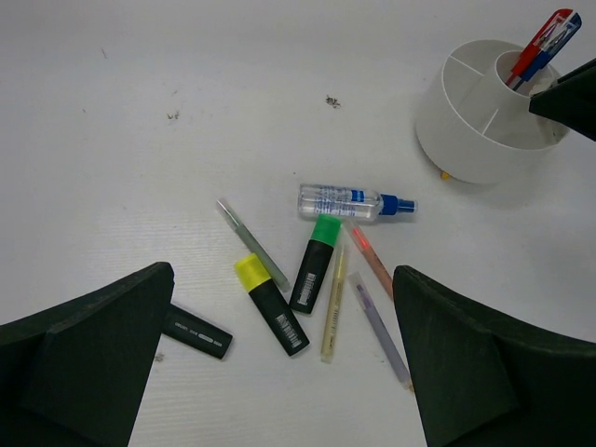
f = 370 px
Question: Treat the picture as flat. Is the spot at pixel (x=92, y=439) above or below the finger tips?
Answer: In the picture, the spot at pixel (x=92, y=439) is below the finger tips.

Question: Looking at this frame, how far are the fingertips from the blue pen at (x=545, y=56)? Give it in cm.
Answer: It measures 37.7 cm.

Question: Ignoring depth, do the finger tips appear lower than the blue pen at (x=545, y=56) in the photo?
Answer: Yes.

